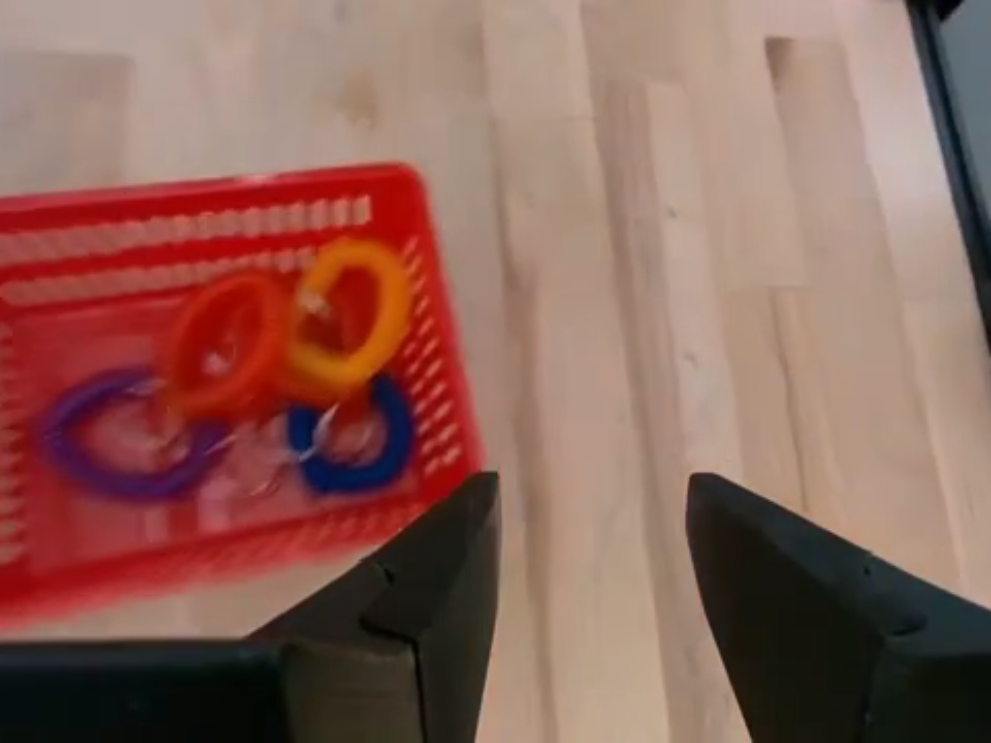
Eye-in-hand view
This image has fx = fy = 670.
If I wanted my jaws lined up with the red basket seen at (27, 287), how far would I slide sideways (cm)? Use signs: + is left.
+17.3
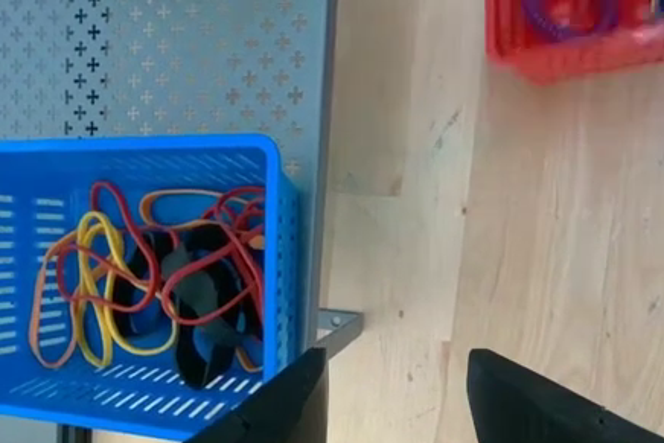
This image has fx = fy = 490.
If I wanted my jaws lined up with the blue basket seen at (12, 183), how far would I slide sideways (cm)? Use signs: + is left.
+16.6
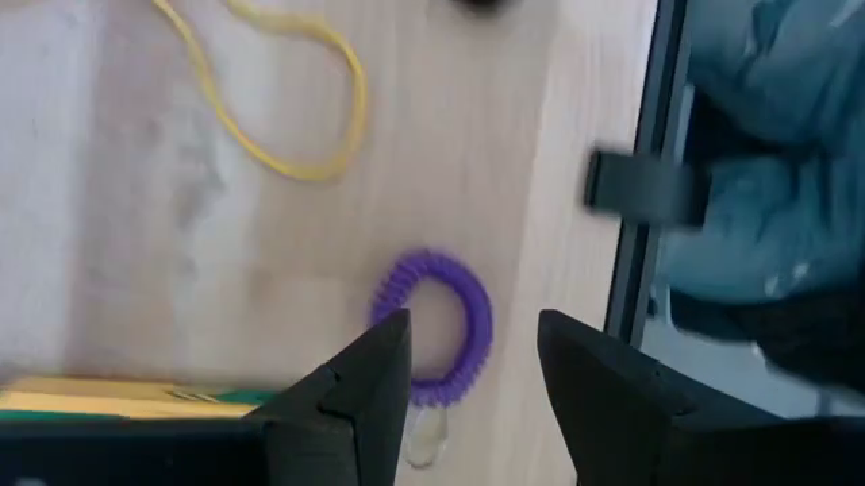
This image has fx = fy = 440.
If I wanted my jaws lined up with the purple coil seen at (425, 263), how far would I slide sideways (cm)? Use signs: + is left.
+1.4
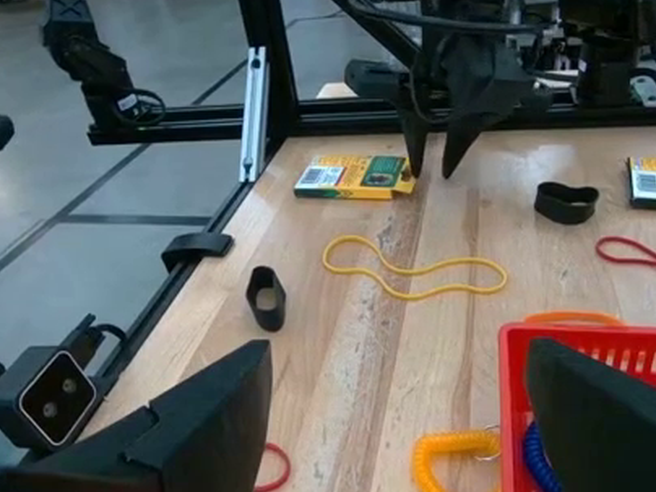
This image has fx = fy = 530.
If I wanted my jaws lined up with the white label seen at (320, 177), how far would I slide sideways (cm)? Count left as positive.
+3.8
